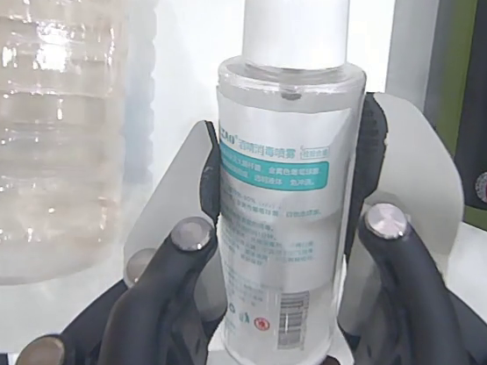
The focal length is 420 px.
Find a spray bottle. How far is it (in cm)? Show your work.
Location: (294, 62)
Endpoints: (219, 103), (358, 121)
Span in the image = sqrt((358 - 219)^2 + (121 - 103)^2) = 140 px
Actual span ≈ 3.5 cm
Distance = focal length * actual span / span in the image = 420 * 3.5 / 140 = 10.5 cm
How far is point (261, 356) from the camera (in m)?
0.12
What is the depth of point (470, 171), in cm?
80.0
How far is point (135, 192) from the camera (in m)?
0.20
